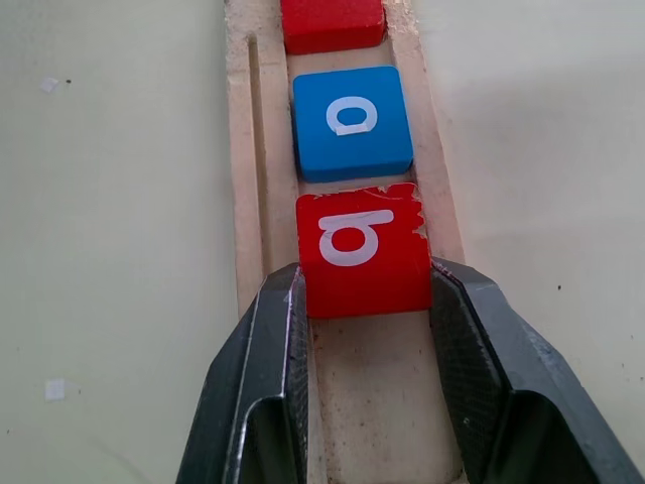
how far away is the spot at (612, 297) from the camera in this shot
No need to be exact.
About 11 centimeters
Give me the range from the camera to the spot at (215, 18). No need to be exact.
About 14 centimeters
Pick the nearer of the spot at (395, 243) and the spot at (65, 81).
The spot at (395, 243)
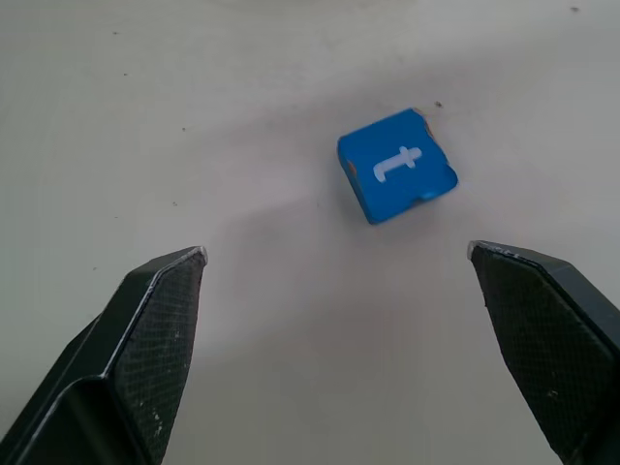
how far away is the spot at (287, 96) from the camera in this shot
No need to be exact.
About 14 centimeters
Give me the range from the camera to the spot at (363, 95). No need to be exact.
About 14 centimeters
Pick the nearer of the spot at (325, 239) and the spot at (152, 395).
The spot at (152, 395)
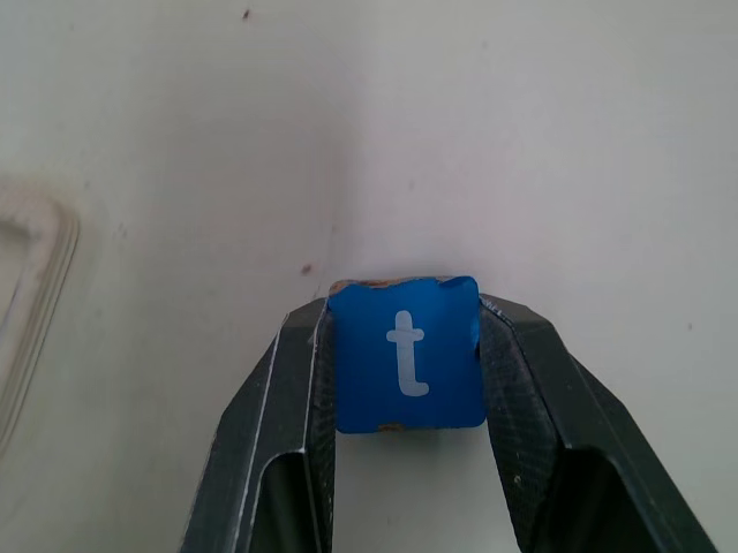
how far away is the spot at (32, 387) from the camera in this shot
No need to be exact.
About 10 centimeters
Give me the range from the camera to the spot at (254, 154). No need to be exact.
About 11 centimeters
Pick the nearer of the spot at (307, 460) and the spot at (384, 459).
The spot at (307, 460)
